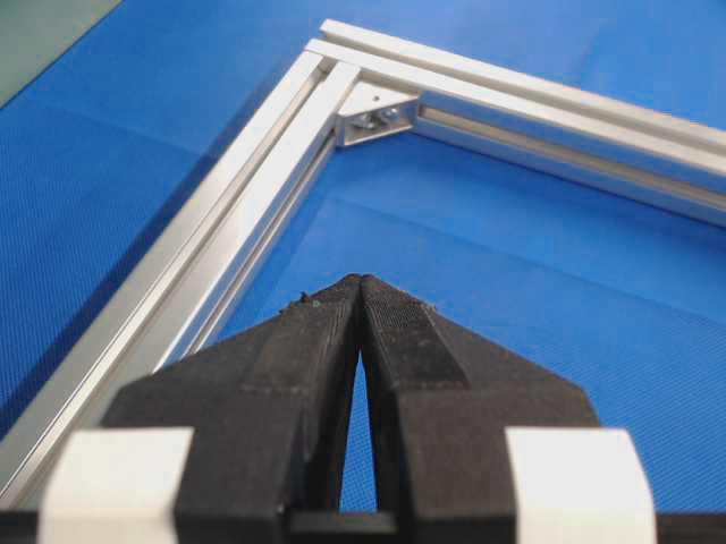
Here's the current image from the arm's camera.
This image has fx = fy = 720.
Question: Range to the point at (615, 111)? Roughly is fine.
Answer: 308 mm.

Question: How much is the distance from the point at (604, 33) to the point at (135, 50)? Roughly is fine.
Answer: 252 mm.

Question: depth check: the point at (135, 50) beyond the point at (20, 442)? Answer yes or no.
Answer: Yes.

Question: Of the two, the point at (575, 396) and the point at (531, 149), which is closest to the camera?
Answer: The point at (575, 396).

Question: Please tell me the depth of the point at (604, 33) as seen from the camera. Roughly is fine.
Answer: 400 mm.

